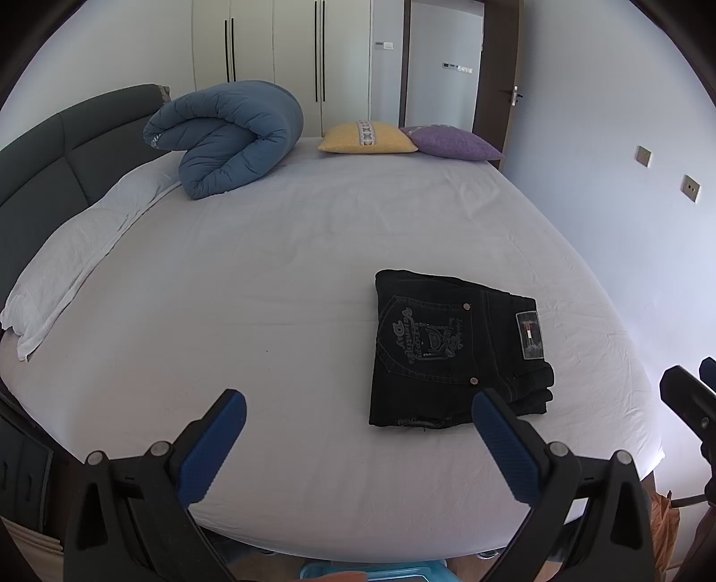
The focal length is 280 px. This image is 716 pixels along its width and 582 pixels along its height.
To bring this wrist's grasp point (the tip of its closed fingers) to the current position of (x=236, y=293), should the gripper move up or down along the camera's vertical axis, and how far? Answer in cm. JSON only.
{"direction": "up", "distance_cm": 5.9}

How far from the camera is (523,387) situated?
305mm

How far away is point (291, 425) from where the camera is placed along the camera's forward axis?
1.019 ft

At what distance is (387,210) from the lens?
696 mm

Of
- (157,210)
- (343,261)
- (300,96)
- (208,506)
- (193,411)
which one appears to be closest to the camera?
(208,506)

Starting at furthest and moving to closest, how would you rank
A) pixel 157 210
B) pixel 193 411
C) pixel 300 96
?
pixel 300 96 > pixel 157 210 > pixel 193 411

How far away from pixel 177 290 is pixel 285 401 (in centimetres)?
35.4

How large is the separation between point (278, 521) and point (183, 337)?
33.2 centimetres

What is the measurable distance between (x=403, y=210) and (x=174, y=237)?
2.120ft

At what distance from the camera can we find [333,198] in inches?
29.49

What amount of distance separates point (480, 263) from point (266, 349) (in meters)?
0.449

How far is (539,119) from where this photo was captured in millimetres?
1344

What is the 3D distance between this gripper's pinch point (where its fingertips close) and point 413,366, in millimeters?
224

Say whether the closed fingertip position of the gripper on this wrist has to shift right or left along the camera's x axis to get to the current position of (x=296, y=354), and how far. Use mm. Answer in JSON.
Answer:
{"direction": "left", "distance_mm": 87}

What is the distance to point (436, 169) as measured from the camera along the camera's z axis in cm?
94.9

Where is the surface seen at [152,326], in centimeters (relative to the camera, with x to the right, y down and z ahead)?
(-38.9, 3.8, 41.9)

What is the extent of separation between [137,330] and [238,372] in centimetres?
26.6

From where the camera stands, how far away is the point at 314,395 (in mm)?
344

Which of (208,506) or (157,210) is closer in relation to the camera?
(208,506)

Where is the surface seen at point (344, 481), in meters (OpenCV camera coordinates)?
(-0.014, 0.195, 0.263)

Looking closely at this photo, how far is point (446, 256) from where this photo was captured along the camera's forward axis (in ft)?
1.823

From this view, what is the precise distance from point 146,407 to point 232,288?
27.6cm

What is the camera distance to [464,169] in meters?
0.965

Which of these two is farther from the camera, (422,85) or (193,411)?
(422,85)

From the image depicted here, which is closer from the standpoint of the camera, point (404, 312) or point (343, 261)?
point (404, 312)

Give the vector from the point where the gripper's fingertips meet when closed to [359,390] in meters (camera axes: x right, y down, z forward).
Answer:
(0.003, 0.075, 0.219)

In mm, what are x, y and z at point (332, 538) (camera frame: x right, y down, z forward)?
(-26, 245, 213)
